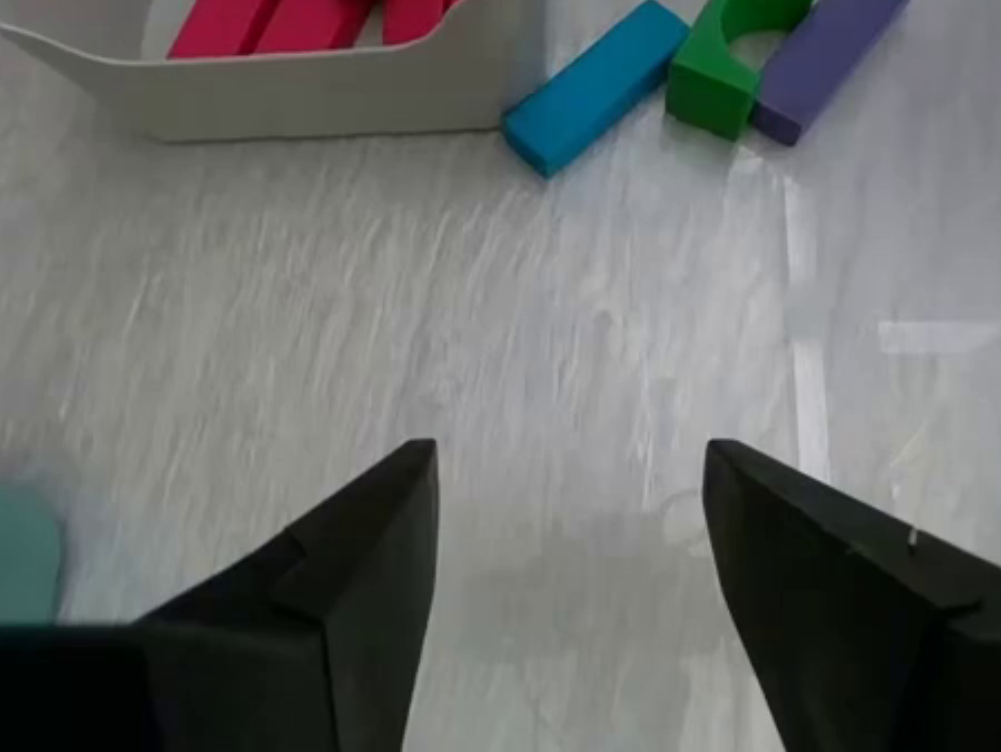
Looking at this picture, how long is the blue block at 575,107? Roughly is fine. Reply in plain English.
Best guess, 79 millimeters.
How much is the width of the blue block at 575,107? Roughly is fine. Reply in plain English.
27 millimeters, roughly.
The blue block at 575,107 — depth? Roughly is fine. Reply in plain English.
That's 265 millimeters.
